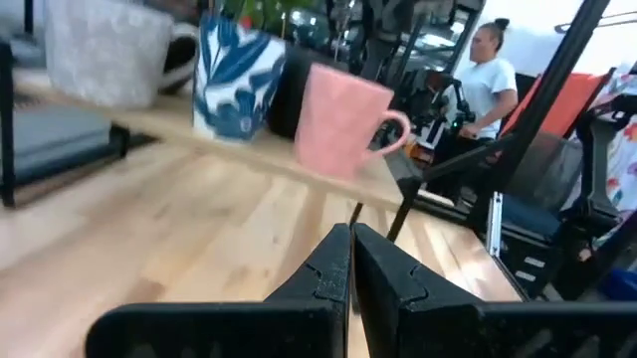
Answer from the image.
<question>How much is the distance from the point at (346, 249) to the point at (372, 246) in cm? Just the number.</question>
<answer>0.7</answer>
<question>If you measured straight from the point at (77, 184) to the point at (296, 175) with a ruler, what would you get in cm? Just the number.</question>
<answer>32.2</answer>
<question>Please report the distance between the lens and the point at (473, 283). I need it in cm. Just the number.</question>
<answer>54.9</answer>
<question>I need to know which is nearer the camera, the point at (392, 285) or the point at (296, 175).</question>
<answer>point at (392, 285)</answer>
